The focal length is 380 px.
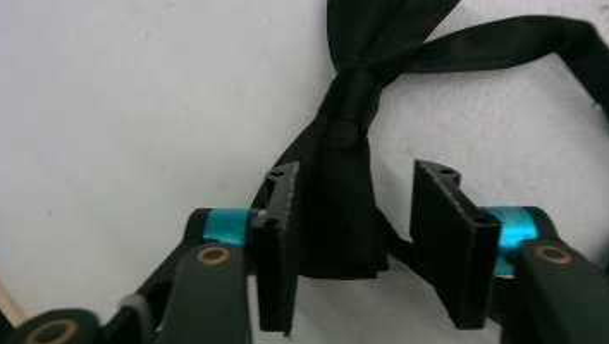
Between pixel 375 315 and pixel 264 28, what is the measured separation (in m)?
0.10

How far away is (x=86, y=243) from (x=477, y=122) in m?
0.14

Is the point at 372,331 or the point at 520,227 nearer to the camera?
the point at 520,227

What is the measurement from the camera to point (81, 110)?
13.9cm

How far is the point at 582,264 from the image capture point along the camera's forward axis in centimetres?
6.2

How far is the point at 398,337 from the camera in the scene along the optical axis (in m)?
0.11

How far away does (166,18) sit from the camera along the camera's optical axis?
0.14 metres

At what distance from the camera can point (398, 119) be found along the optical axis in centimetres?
12.1

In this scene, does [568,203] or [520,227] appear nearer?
[520,227]

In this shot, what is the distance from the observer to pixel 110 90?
5.46 inches

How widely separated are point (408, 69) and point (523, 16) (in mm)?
36

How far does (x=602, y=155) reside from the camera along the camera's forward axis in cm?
11.0

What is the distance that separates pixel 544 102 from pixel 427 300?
0.07 m

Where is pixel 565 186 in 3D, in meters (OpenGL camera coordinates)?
(0.079, -0.004, -0.110)

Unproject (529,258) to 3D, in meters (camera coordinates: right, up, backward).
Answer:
(0.040, -0.015, -0.064)

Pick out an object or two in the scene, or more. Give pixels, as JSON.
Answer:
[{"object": "black bow tie", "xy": [355, 135]}]

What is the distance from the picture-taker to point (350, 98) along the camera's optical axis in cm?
10.5

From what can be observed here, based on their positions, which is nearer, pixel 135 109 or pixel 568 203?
pixel 568 203
